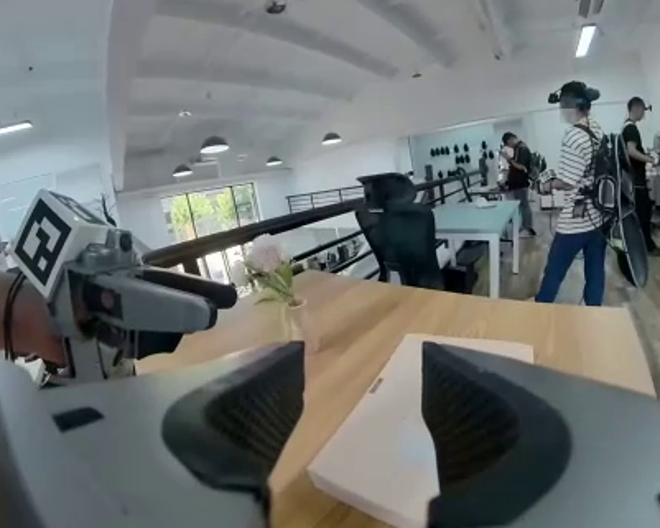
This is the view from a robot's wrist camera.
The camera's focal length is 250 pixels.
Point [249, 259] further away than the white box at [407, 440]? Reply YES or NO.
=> YES.
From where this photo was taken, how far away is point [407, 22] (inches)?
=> I'd say 103.7 in.
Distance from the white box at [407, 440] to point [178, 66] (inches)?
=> About 206.0 in.
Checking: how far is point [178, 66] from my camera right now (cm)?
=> 310.3 cm.
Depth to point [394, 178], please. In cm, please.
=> Somewhere near 101.5 cm.
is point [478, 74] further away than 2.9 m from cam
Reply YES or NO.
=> YES.
